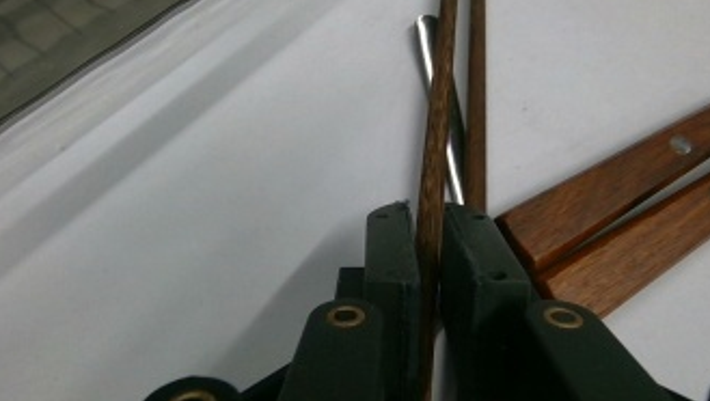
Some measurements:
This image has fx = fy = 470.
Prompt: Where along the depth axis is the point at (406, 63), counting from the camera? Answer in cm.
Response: 14.4 centimetres

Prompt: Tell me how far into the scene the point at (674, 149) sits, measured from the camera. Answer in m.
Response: 0.126 metres

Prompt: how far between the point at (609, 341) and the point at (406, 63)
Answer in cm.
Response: 10.6 centimetres

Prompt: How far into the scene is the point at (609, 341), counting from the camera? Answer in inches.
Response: 2.3 inches

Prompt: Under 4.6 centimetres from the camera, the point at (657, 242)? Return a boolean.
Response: False

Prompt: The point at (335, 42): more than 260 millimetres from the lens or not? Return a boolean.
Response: False

